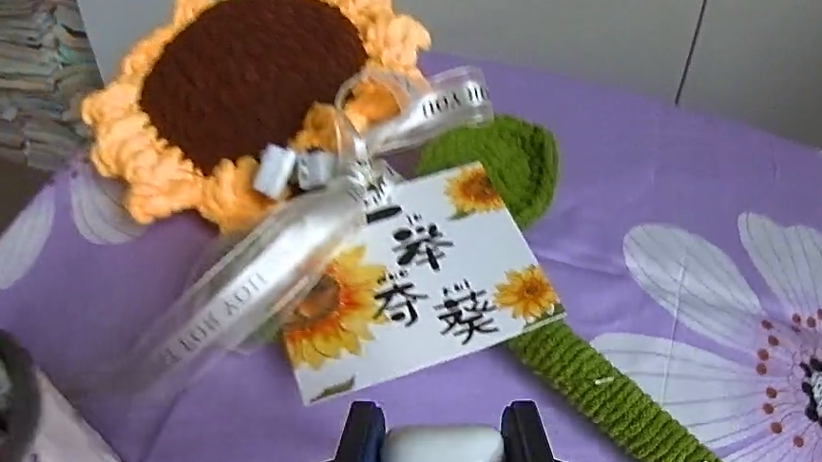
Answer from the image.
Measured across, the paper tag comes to 0.10 m.
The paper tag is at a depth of 0.24 m.
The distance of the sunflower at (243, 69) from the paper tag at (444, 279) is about 0.15 m.
